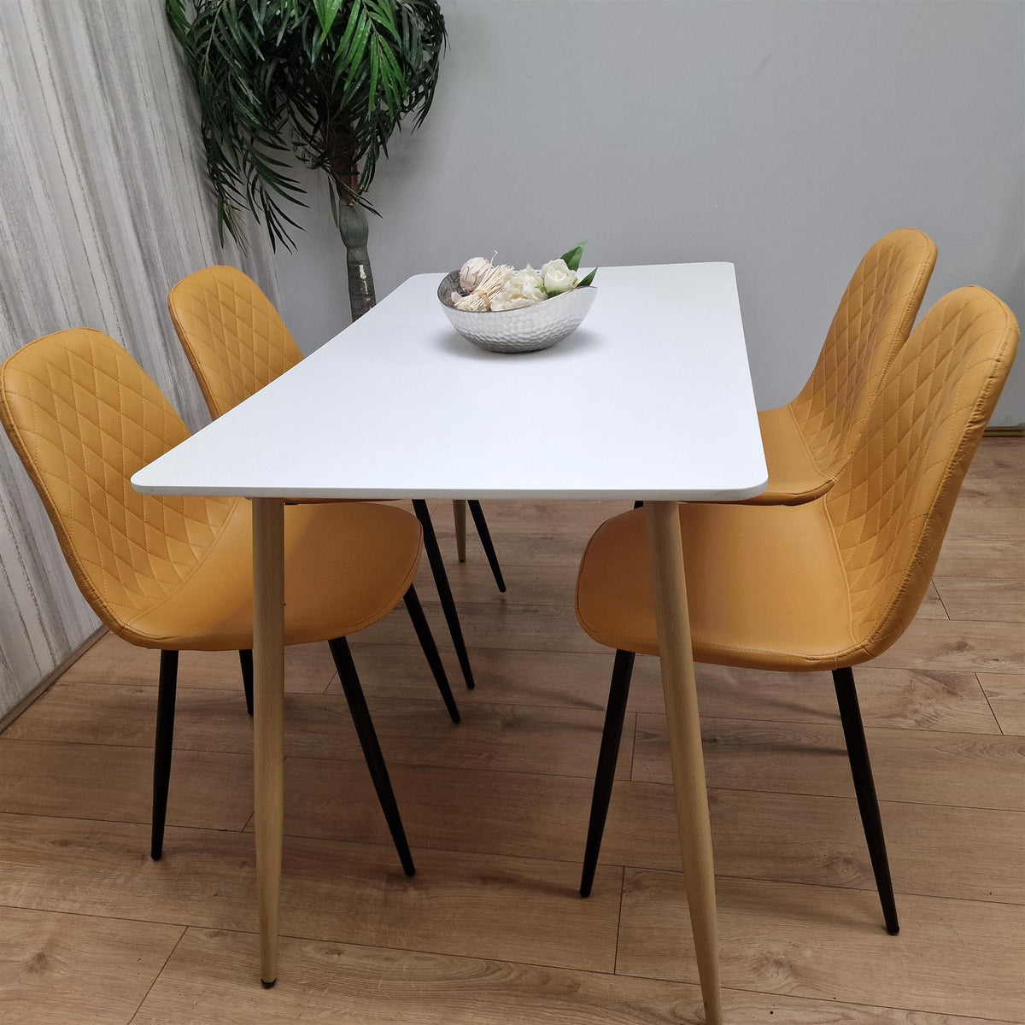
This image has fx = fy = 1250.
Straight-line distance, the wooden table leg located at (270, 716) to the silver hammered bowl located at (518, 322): 0.63 m.
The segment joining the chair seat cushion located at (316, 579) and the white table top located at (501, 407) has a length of 0.40 m.
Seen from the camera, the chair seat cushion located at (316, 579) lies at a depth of 1.80 m.
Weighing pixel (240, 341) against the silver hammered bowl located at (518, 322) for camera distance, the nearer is the silver hammered bowl located at (518, 322).
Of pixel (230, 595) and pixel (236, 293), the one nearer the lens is pixel (230, 595).
